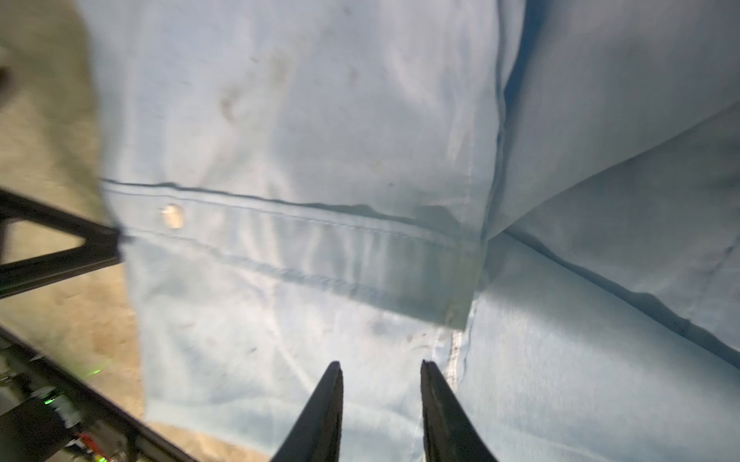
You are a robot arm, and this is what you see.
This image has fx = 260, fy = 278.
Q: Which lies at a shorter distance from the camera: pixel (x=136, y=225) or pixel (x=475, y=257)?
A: Pixel (x=475, y=257)
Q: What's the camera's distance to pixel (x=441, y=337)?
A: About 12.9 centimetres
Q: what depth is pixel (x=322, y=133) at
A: About 10.5 centimetres
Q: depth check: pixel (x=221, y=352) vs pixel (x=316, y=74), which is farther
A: Pixel (x=221, y=352)
